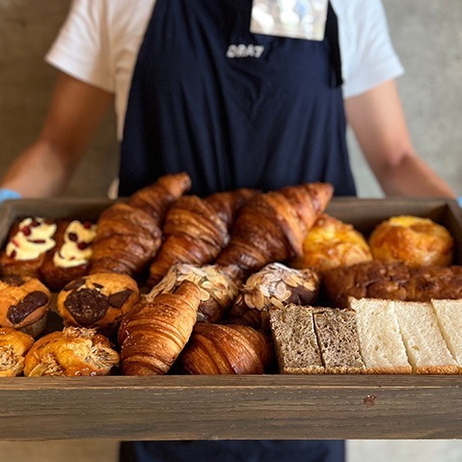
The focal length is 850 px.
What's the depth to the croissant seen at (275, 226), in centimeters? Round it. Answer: Roughly 91cm.
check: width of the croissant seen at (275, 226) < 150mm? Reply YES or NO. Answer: YES
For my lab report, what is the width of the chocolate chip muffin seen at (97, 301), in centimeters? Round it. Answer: About 8cm.
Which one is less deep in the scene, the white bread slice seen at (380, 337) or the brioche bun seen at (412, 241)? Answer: The white bread slice sits closer.
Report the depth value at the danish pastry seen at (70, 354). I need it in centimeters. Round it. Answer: Maybe 74cm.
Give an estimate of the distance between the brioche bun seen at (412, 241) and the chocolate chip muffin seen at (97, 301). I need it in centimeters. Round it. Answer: Approximately 35cm.
